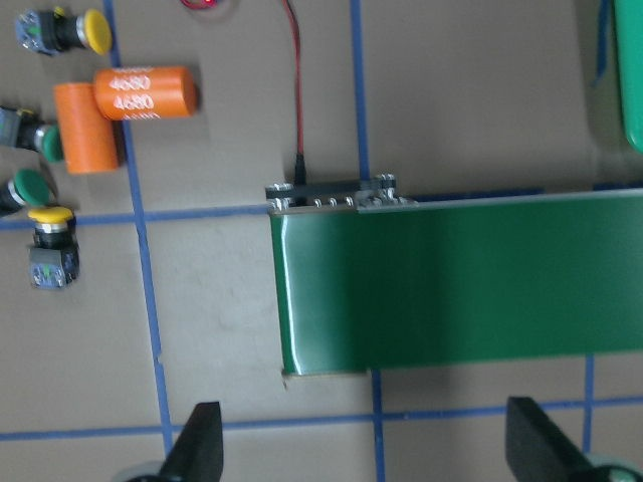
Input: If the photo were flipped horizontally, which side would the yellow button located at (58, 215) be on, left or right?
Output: right
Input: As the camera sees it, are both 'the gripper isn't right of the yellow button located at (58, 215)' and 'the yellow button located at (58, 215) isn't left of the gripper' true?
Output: no
